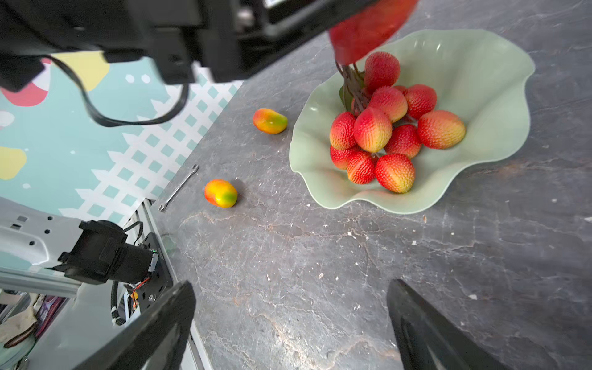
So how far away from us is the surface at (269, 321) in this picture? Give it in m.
Looks like 0.241m.
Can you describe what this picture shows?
A robot gripper is above a grey marbled table with a pale green bowl of red, bumpy lychee-like fruit, two small red and yellow mango-like fruits and a small metal tool near the edge.
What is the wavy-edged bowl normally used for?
It is normally used for holding or serving food such as fruit.
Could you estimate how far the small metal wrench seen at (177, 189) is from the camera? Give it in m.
0.562m, roughly.
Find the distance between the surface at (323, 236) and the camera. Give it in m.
0.256m or so.
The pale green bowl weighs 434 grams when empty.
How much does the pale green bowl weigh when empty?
It weighs 434 grams when empty.
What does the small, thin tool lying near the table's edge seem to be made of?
It seems to be made of metal.
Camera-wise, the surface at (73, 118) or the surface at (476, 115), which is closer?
Closer: the surface at (476, 115)
